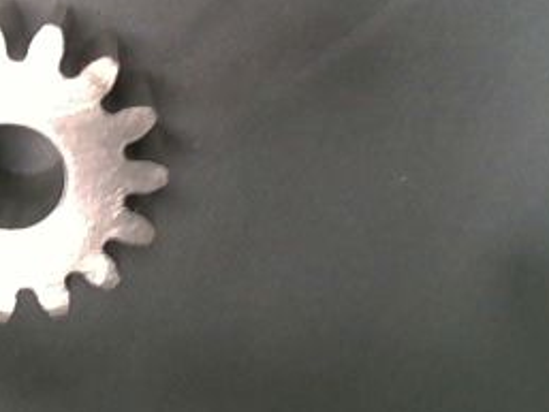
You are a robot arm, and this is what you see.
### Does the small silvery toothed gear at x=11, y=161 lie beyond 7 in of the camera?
No.

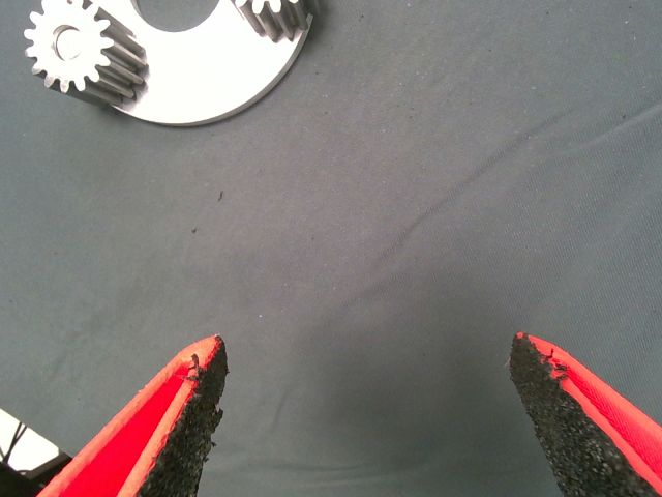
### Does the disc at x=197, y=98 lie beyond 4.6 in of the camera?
Yes.

